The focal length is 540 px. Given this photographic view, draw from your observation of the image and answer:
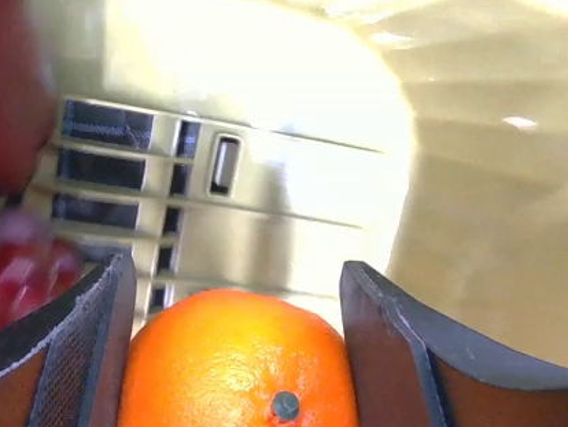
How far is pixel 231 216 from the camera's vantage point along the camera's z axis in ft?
0.70

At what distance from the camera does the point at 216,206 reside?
0.693 feet

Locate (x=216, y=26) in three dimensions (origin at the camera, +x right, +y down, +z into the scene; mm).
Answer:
(-25, -68, 194)

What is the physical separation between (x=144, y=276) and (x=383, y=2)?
0.428 ft

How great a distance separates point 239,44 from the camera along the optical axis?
7.82 inches

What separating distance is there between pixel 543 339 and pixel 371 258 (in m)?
0.09

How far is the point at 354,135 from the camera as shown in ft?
0.72

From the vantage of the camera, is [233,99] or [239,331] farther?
[233,99]

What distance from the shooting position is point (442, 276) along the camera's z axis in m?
0.20

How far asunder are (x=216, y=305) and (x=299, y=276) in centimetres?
11.8

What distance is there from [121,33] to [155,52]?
0.01 meters

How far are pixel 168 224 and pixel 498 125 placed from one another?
4.77 inches

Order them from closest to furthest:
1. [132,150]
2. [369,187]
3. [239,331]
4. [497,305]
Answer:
[239,331] → [497,305] → [132,150] → [369,187]

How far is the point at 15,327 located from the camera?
8.8 cm

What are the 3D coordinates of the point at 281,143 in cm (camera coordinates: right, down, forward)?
(-0.1, -2.7, 21.2)

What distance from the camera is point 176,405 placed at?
0.08 metres

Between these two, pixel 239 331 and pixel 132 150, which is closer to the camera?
pixel 239 331

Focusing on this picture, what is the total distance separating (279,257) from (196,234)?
0.117ft

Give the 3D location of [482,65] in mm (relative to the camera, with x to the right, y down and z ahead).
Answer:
(59, -44, 163)

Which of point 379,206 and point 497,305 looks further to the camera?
point 379,206

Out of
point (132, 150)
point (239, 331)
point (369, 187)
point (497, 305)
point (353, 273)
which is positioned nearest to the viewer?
point (239, 331)

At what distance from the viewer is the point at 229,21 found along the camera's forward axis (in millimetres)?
195

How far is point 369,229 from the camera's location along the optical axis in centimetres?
22.9
